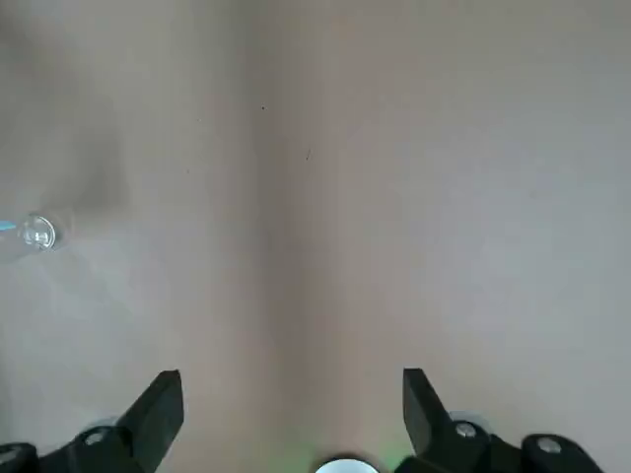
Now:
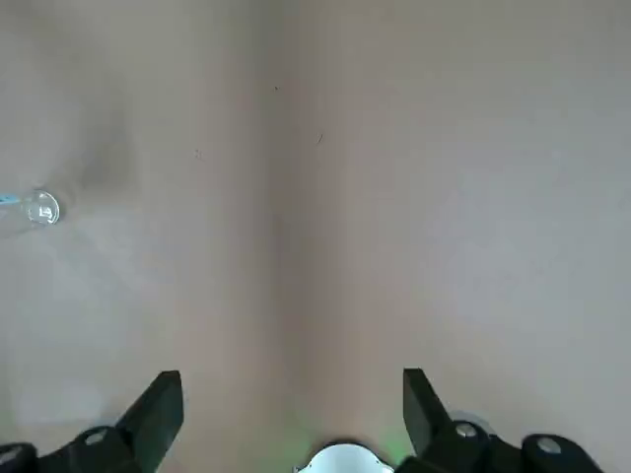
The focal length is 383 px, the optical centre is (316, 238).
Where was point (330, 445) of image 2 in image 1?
[331, 461]
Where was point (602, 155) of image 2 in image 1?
[588, 161]
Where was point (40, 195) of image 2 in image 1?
[36, 220]
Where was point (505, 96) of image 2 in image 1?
[487, 107]
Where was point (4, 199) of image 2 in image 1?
[2, 226]
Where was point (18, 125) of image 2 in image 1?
[14, 153]
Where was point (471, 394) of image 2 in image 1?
[470, 405]
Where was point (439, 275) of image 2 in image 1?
[431, 286]
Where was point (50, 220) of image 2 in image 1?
[46, 244]
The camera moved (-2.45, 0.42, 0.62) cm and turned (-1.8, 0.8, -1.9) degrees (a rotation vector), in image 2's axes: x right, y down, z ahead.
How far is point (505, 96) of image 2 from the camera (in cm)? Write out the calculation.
In image 1: (487, 107)
Lens distortion: small
Without the rotation = (487, 107) rotated by (1.8, -0.8, 1.9) degrees = (487, 100)
Disparity in x = 487 - 505 = -18 px
Pixels from centre = 487 - 316 = 171 px
Depth = (focal length * move right - pixels from centre * move ahead) / disparity = (383 * (-2.45) - 171 * 0.62) / (-18) = (-938.35 - 106.02) / (-18) = -1044.37 / (-18) = 58.0 cm
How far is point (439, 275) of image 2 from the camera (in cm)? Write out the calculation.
In image 1: (431, 286)
Lens distortion: small
Without the rotation = (431, 286) rotated by (1.8, -0.8, 1.9) degrees = (423, 277)
Disparity in x = 423 - 439 = -16 px
Pixels from centre = 423 - 316 = 107 px
Depth = (focal length * move right - pixels from centre * move ahead) / disparity = (383 * (-2.45) - 107 * 0.62) / (-16) = (-938.35 - 66.34) / (-16) = -1004.69 / (-16) = 62.8 cm
